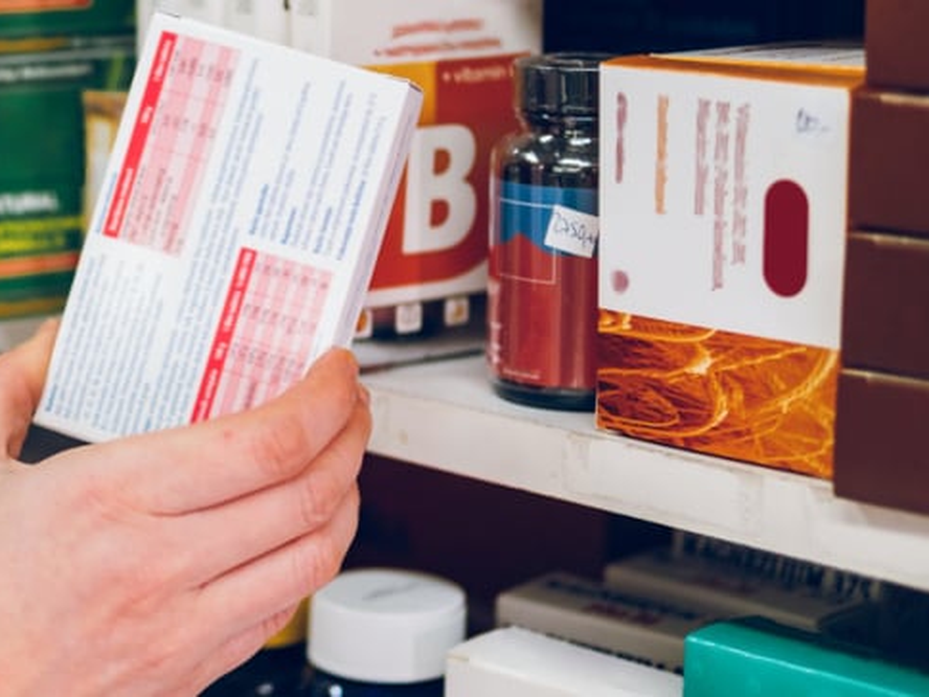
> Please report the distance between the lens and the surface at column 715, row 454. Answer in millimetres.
892
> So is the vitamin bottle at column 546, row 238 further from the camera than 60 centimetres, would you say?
Yes.
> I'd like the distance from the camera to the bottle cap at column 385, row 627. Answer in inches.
40.3
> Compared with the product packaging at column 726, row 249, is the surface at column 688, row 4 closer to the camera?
No.
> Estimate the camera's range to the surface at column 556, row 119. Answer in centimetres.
92.4
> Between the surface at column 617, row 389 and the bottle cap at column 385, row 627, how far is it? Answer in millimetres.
148
